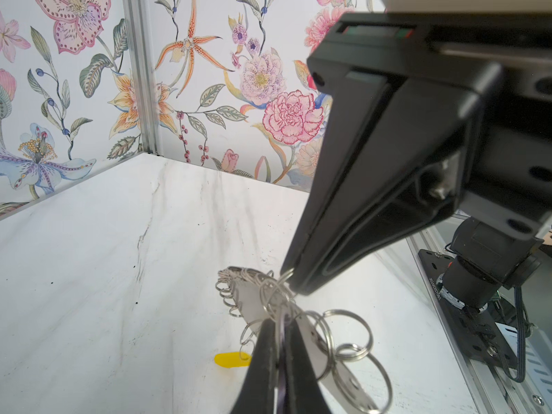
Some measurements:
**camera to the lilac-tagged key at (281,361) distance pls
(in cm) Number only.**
7.3

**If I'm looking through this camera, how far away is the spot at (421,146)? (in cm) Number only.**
6.5

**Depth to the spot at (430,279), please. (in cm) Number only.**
40.7

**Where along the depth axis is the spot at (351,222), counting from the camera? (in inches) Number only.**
3.1

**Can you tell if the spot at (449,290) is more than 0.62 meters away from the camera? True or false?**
false

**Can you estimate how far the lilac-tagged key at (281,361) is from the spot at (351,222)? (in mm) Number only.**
47

